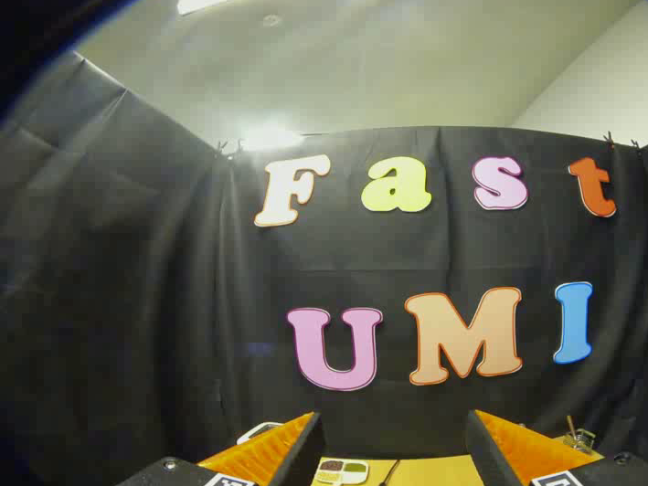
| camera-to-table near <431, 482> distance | 476 millimeters |
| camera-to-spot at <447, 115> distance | 1725 millimeters |
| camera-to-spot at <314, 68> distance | 1593 millimeters |
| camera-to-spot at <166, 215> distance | 880 millimeters |
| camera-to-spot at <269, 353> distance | 833 millimeters |
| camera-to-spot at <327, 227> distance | 893 millimeters |
